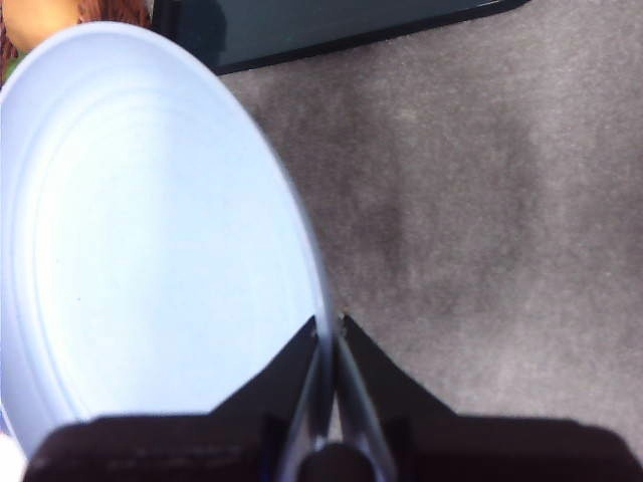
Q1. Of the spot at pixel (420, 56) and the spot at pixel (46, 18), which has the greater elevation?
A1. The spot at pixel (46, 18)

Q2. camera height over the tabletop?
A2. 8.1 inches

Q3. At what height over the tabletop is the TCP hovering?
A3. 3.9 inches

